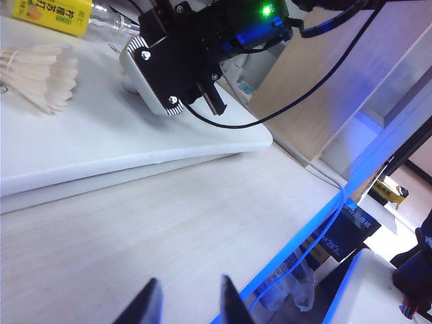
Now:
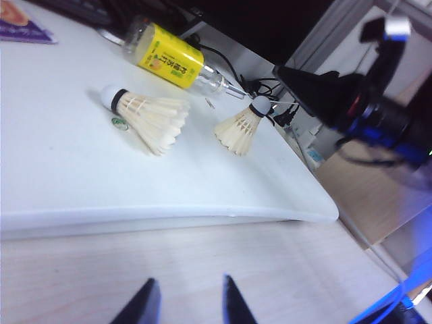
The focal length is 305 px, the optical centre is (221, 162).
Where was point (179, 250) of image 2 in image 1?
[109, 209]
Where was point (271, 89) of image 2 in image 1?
hidden
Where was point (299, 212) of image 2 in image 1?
[231, 144]
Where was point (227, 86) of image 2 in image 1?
[128, 25]
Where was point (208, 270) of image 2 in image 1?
[146, 221]
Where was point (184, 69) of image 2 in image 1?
[70, 12]
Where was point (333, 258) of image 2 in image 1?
[275, 181]
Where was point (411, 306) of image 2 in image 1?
[355, 207]
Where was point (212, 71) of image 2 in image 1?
[106, 10]
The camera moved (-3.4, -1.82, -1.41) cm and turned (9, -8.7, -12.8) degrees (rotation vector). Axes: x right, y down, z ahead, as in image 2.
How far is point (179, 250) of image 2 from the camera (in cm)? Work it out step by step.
Same point in image 1: (109, 209)
Lens distortion: small
Corrected for the turn = (109, 209) rotated by (-9, 8.7, 12.8) degrees = (144, 235)
Shift in x = 144 - 179 = -35 px
Pixels from centre = 144 - 221 = -77 px
Depth = (focal length * move right - pixels from centre * move ahead) / shift = (305 * (-3.4) - (-77) * (-1.41)) / (-35) = (-1037 - 108.57) / (-35) = -1145.57 / (-35) = 32.7 cm
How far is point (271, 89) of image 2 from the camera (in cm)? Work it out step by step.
Same point in image 1: hidden, so can't triangulate
Estimated depth ~ 88.6 cm
